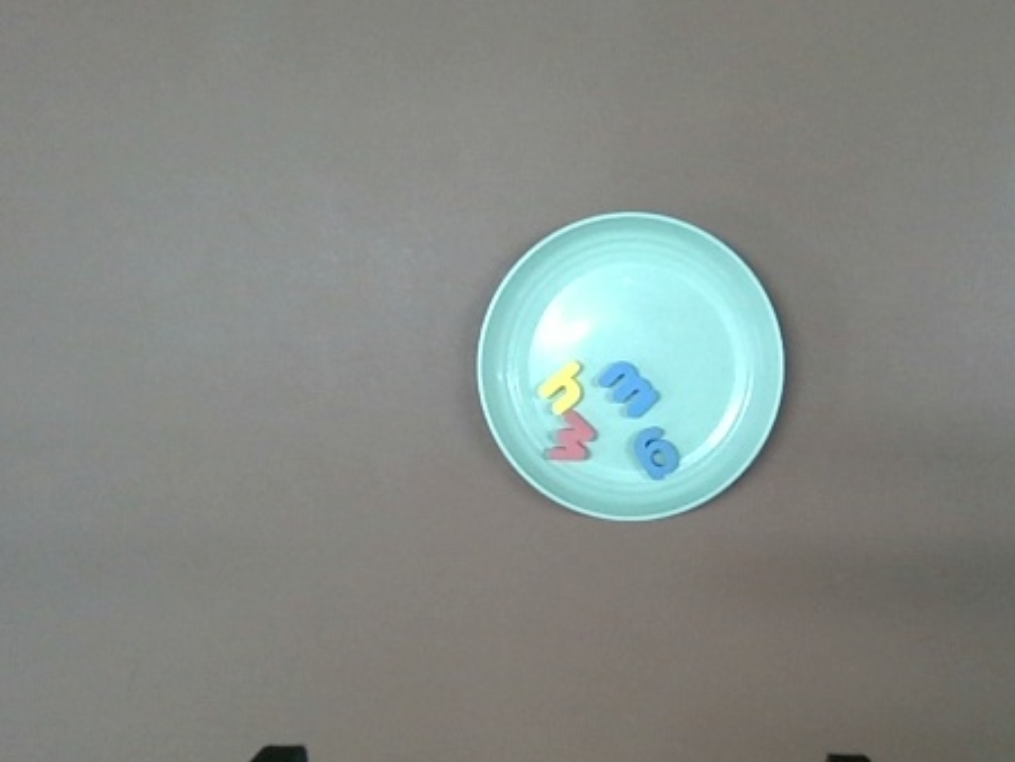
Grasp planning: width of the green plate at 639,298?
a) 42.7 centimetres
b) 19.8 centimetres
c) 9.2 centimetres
b)
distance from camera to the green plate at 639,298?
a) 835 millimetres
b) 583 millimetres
b)
